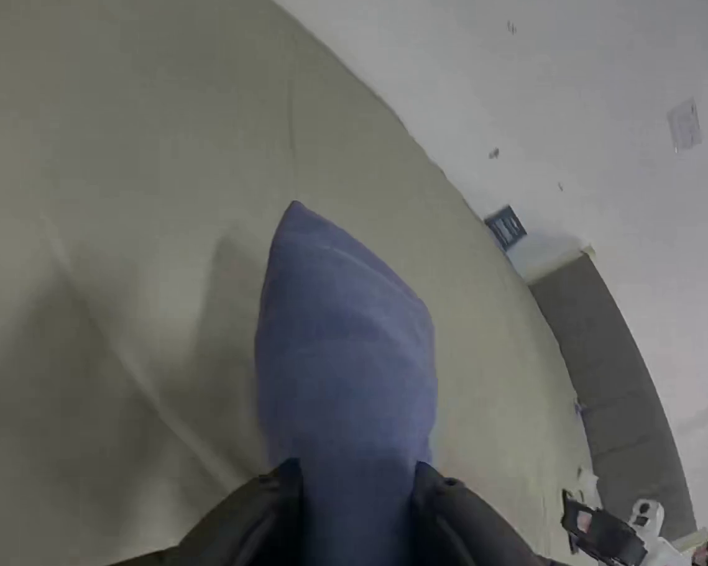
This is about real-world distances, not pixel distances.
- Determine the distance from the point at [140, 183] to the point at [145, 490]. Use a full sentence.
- The distance of the point at [140, 183] from the point at [145, 490] is about 17.7 cm.
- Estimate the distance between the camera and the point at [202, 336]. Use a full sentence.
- Along the camera's viewing axis, the point at [202, 336] is 18.4 cm out.
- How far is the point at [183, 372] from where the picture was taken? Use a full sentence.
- The distance from the camera to the point at [183, 372] comes out to 16.4 cm.
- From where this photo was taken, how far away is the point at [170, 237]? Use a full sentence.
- From the lens, the point at [170, 237] is about 19.7 cm away.
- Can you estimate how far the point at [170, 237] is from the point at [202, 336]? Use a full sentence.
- The distance separating the point at [202, 336] and the point at [170, 237] is roughly 6.6 cm.
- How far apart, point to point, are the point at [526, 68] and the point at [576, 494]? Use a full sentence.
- A string stretched from the point at [526, 68] to the point at [576, 494] would measure 123.1 cm.
